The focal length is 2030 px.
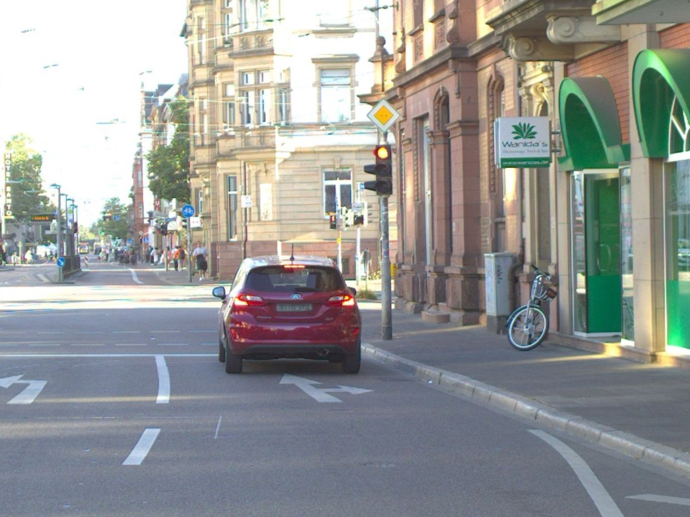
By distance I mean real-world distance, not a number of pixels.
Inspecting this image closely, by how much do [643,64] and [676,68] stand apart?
9.38 ft

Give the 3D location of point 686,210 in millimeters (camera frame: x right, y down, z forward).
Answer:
(3982, -552, 23753)

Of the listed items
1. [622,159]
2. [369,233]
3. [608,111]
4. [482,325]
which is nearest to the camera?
[608,111]

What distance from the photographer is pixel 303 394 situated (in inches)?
857

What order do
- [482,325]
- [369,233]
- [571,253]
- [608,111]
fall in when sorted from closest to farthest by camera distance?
[608,111] < [571,253] < [482,325] < [369,233]

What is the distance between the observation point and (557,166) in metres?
28.2

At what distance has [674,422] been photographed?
17131 millimetres

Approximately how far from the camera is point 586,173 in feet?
92.2

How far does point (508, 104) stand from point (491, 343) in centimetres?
584

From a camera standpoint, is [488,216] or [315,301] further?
[488,216]

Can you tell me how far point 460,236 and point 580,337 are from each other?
32.9 feet

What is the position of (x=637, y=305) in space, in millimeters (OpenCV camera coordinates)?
(3938, 629, 27424)

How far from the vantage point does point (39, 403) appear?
20312mm

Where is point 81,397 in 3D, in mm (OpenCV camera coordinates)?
(-2774, 1457, 21274)

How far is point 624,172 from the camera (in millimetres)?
27333

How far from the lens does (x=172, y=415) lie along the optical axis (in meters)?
19.0

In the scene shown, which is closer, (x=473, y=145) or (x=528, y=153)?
(x=528, y=153)

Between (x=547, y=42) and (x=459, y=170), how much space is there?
1077 cm

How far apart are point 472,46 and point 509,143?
199cm

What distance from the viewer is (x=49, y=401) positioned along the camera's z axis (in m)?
20.4

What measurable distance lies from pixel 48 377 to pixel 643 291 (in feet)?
24.5

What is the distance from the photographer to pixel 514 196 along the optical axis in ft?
113

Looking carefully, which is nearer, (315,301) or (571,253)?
(315,301)
